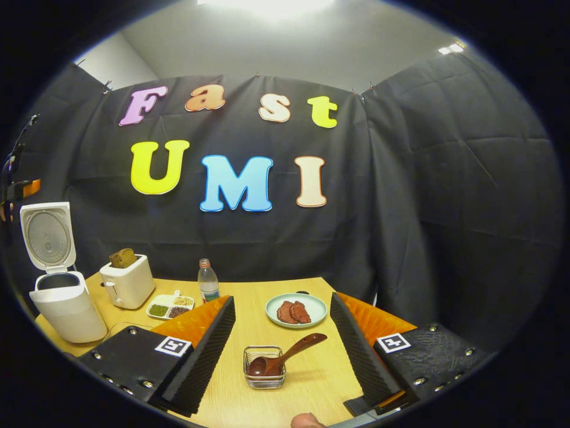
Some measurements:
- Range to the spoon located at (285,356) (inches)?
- 9 inches
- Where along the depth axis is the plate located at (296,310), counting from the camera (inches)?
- 21 inches
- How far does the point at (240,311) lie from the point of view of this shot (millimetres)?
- 540 millimetres
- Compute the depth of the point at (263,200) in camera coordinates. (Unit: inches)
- 36 inches
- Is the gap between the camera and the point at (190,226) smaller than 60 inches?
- Yes
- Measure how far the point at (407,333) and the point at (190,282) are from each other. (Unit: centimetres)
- 84 centimetres
